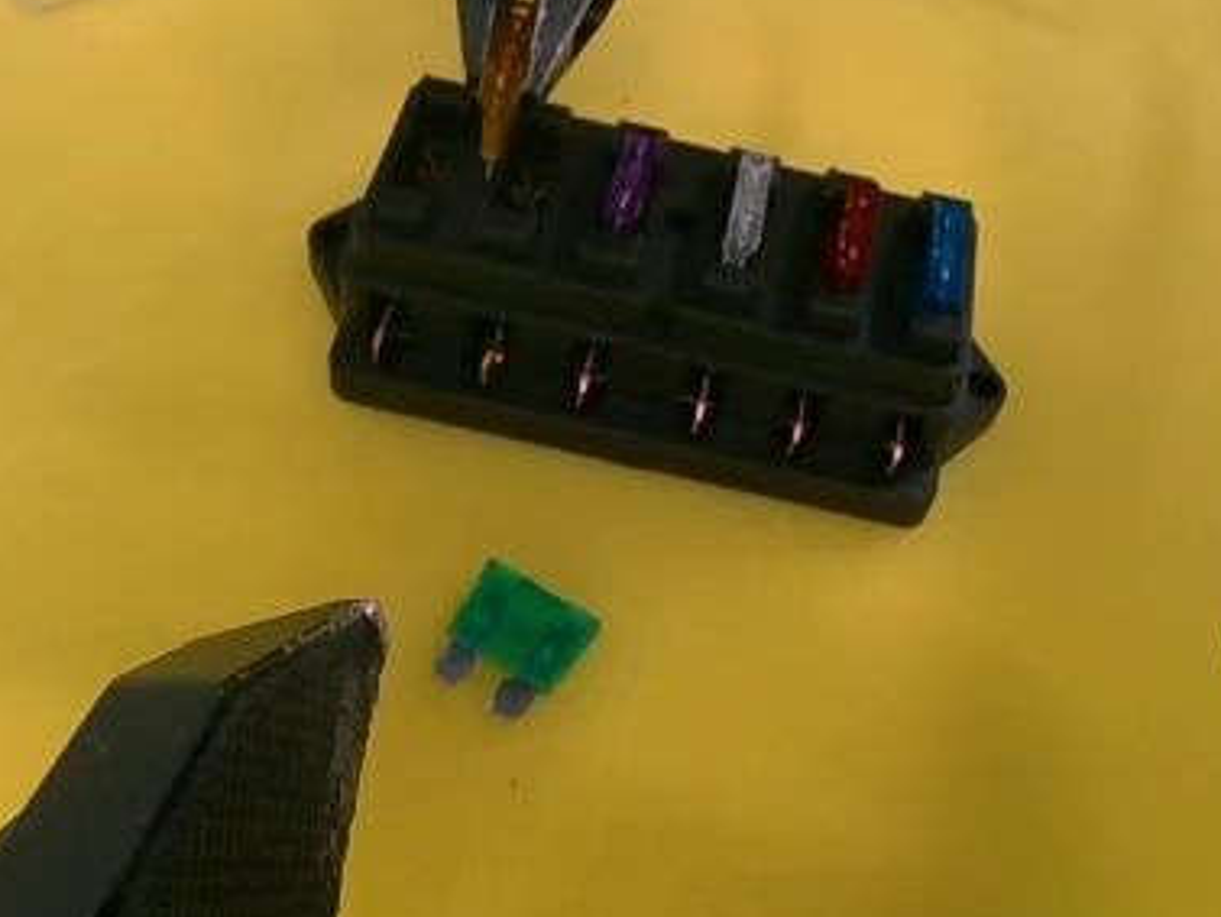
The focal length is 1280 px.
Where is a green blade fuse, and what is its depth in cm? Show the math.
Position in the image: (519, 626)
Edge pixels: (457, 613), (566, 676)
Size in pixels = √((566 - 457)² + (676 - 613)²) = 126 px
True size ≈ 1.7 cm
Depth = focal length · true size / size in pixels = 1280 · 1.7 / 126 = 17.3 cm
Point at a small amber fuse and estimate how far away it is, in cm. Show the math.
Position in the image: (506, 72)
Edge pixels: (487, 162), (519, 0)
Size in pixels = √((519 - 487)² + (162 - 0)²) = 165 px
True size ≈ 2.2 cm
Depth = focal length · true size / size in pixels = 1280 · 2.2 / 165 = 17.1 cm
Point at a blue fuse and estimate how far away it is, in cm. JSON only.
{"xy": [953, 228], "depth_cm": 18.4}
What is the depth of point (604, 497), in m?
0.192
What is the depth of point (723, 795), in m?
0.166
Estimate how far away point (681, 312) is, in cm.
17.4
